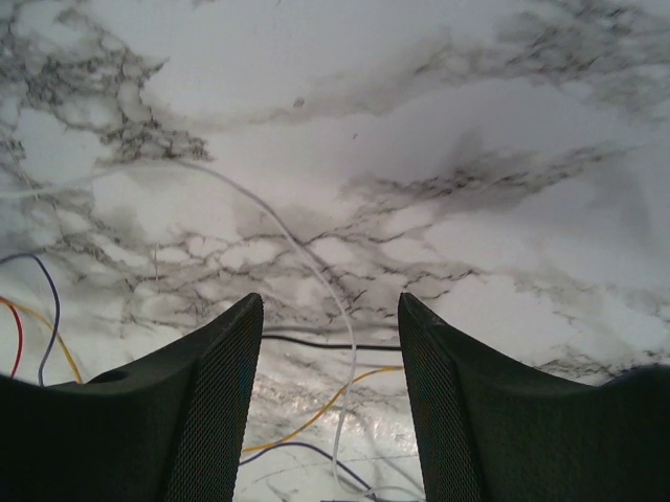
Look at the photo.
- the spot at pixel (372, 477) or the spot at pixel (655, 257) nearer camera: spot at pixel (655, 257)
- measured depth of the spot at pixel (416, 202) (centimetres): 20.4
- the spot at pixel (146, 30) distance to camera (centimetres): 21.8
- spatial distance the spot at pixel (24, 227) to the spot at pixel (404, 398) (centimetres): 25.1
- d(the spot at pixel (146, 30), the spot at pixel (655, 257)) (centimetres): 27.9
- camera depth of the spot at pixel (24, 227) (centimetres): 25.2
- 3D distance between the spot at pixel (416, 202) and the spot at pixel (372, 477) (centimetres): 15.6
